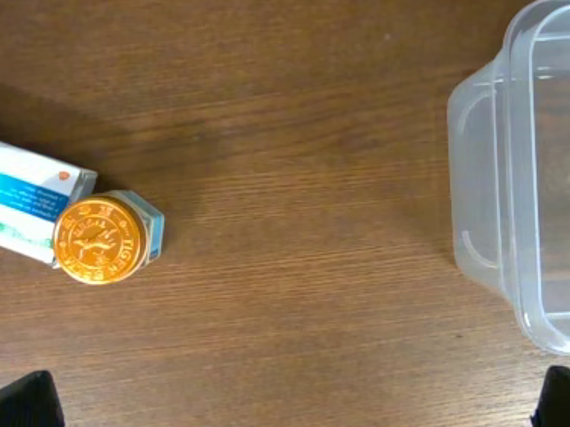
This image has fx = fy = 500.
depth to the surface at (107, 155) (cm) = 27
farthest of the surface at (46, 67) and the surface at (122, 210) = surface at (46, 67)
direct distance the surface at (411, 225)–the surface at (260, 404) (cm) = 13
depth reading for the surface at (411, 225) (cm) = 27
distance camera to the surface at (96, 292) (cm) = 27
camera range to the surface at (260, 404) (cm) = 28
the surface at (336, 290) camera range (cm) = 28
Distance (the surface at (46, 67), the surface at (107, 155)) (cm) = 6
